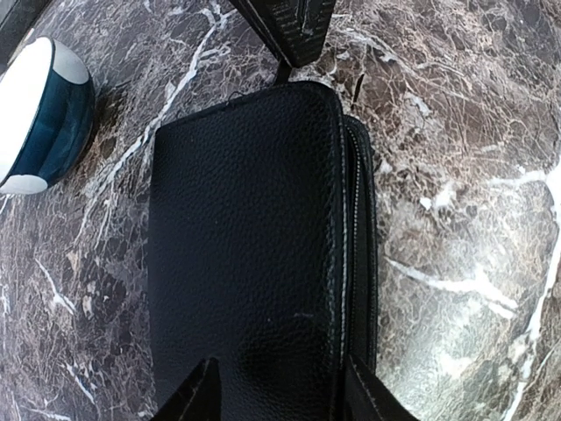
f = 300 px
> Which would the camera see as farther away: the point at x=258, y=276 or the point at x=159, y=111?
point at x=159, y=111
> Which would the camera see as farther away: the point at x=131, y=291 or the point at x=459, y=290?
point at x=131, y=291
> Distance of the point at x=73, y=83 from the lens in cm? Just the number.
14.5
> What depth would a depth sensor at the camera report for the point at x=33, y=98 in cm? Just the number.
12.7
